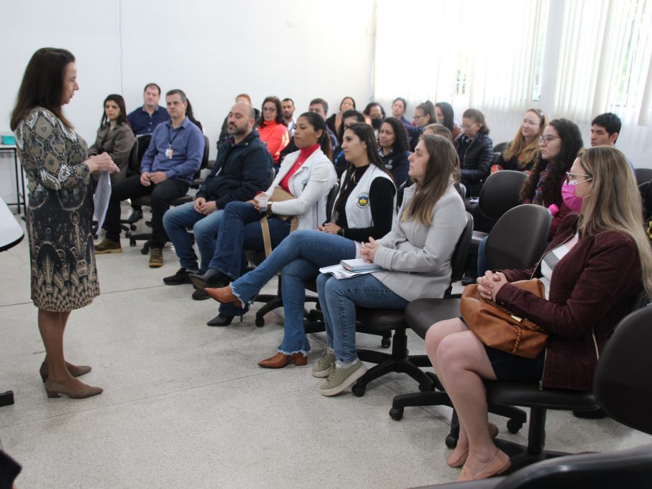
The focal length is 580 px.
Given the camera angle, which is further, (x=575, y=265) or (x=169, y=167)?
(x=169, y=167)

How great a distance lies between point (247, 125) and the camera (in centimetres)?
396

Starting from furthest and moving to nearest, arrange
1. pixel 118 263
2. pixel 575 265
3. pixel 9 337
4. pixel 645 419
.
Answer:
pixel 118 263 → pixel 9 337 → pixel 575 265 → pixel 645 419

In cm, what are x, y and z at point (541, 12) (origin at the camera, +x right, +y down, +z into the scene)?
(211, -227, 568)

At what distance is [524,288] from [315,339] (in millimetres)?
1591

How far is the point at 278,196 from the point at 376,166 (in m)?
0.75

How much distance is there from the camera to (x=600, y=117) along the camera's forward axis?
3.88 m

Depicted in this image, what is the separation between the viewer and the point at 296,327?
9.80ft

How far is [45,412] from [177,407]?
1.78 feet

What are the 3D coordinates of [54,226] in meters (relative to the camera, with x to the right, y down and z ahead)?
(-1.11, -0.07, 2.39)

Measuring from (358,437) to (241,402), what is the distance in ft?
1.91

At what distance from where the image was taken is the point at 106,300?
3914 mm

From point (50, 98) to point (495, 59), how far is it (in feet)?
16.8

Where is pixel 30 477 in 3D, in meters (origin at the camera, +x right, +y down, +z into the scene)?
(-1.03, 0.82, 2.06)

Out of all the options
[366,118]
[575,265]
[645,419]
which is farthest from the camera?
[366,118]

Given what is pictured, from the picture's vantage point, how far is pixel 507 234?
8.59 feet

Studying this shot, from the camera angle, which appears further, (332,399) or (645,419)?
(332,399)

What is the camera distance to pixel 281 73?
811 centimetres

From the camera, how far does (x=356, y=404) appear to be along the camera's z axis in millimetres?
2641

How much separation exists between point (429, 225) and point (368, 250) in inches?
11.7

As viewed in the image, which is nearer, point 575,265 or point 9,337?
point 575,265

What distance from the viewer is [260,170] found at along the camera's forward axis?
4.02 metres

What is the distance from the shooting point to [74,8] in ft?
22.0
